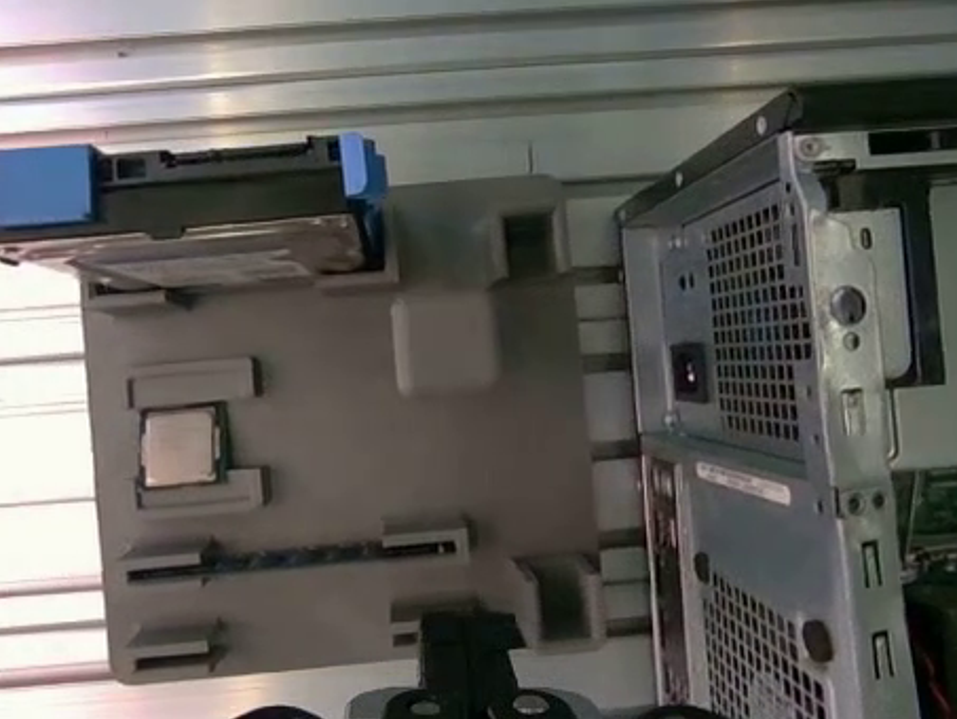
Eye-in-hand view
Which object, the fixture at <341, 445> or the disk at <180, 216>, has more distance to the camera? the fixture
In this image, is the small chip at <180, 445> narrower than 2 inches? yep
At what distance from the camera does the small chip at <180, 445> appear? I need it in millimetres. around 357 millimetres
